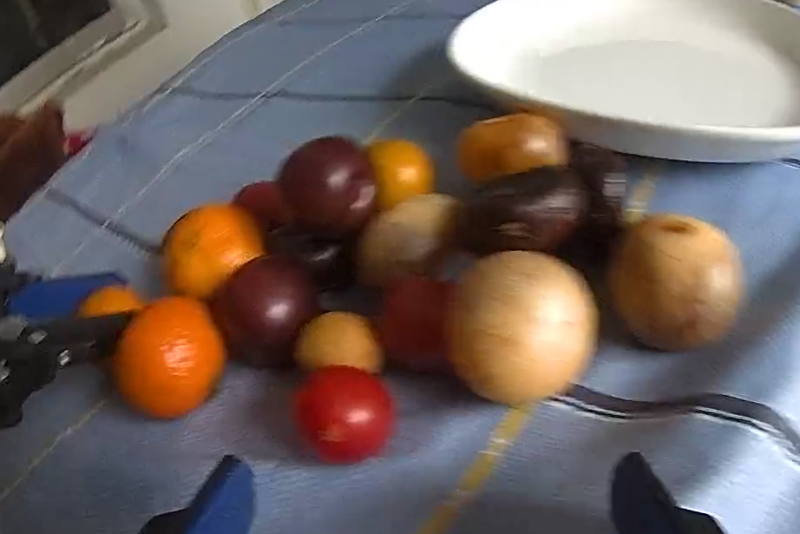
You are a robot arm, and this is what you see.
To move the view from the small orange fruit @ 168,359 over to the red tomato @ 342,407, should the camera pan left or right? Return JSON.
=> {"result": "right"}
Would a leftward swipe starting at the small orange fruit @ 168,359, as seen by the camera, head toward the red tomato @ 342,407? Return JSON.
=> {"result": "no"}
